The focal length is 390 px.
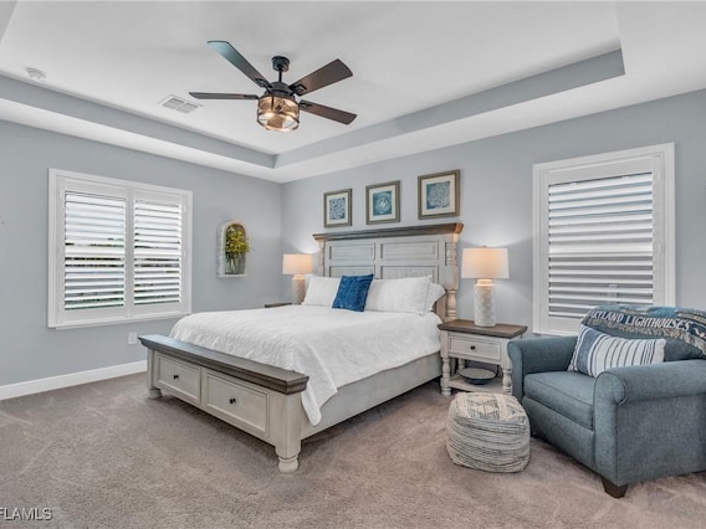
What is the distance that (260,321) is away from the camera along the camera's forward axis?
10.7 ft

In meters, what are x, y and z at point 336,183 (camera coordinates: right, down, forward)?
(-0.23, -1.12, 5.40)

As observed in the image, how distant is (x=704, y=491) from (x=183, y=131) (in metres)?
5.19

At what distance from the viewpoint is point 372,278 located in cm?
430

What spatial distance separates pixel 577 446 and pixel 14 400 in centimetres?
458

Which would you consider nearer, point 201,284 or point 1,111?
point 1,111

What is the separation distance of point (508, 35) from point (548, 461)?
109 inches

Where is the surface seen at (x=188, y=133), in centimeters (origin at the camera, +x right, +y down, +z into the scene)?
(-184, -147, 444)

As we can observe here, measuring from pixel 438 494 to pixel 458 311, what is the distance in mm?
2362

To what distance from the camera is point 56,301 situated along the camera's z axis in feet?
13.1

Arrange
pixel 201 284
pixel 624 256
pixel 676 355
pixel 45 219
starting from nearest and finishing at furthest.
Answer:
pixel 676 355 < pixel 624 256 < pixel 45 219 < pixel 201 284

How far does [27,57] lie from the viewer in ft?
9.58

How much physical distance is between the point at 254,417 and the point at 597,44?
3426 mm

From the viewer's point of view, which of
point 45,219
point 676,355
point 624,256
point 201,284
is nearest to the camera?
point 676,355

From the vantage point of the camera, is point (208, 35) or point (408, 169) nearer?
point (208, 35)

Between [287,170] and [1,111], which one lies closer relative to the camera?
[1,111]

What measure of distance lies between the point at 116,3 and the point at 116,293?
3026 millimetres

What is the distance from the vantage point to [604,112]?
10.9ft

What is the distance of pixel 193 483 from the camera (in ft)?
7.33

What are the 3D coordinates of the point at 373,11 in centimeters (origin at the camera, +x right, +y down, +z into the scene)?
(13, -153, 238)

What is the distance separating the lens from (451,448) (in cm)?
246

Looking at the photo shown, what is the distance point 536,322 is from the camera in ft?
12.0

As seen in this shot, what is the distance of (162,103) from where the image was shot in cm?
370
